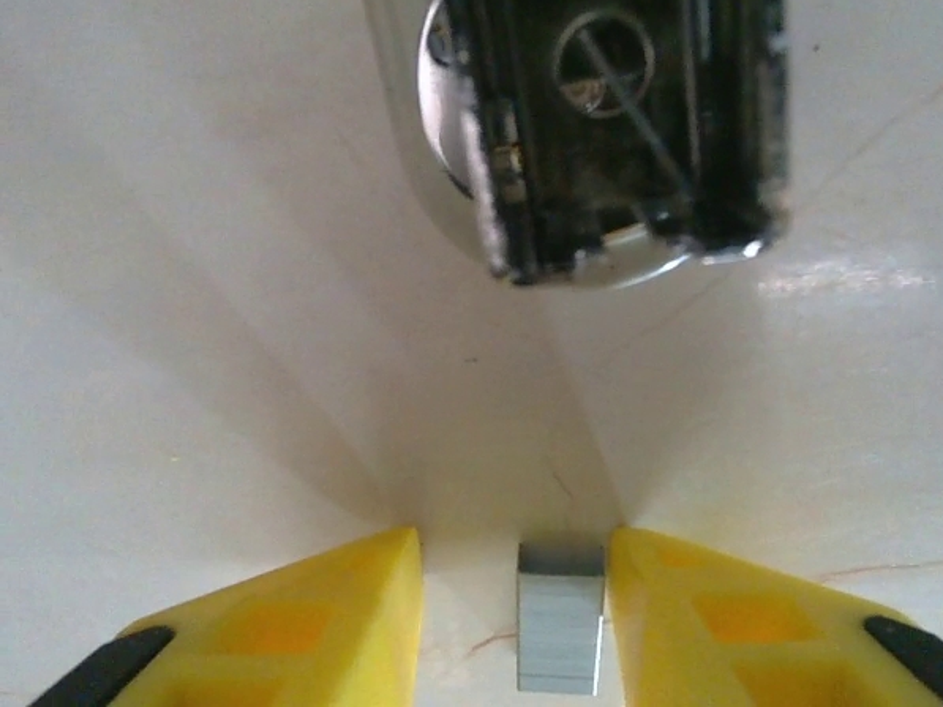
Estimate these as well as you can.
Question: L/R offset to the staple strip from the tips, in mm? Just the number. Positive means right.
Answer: 7

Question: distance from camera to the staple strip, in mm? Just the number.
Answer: 97

